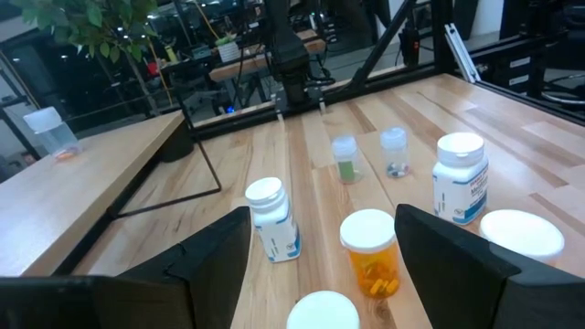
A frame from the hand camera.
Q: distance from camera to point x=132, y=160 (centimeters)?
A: Roughly 29.3 cm.
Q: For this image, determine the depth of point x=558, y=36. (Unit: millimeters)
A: 671 mm, roughly.
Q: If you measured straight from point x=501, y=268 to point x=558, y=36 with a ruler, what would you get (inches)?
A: Roughly 35.0 in in a straight line.
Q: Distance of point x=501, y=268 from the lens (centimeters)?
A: Its depth is about 6.0 cm.
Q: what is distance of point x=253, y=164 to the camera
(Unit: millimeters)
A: Around 557 mm.
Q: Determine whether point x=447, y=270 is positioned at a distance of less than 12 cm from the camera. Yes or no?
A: Yes
